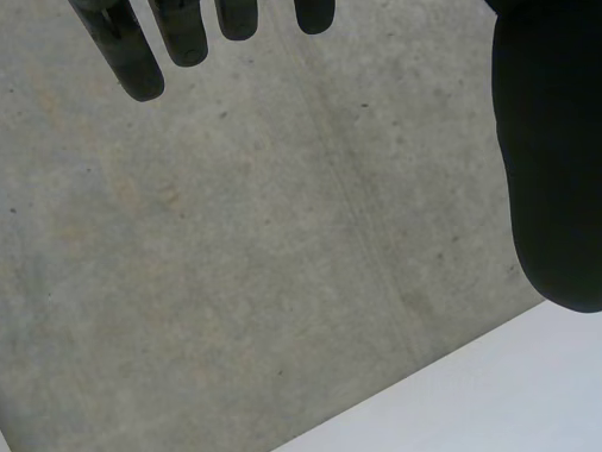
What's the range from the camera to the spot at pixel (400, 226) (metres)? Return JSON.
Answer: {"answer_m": 0.743}
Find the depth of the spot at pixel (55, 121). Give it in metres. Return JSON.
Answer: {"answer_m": 0.656}
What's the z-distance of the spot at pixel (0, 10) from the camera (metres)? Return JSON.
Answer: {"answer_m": 0.641}
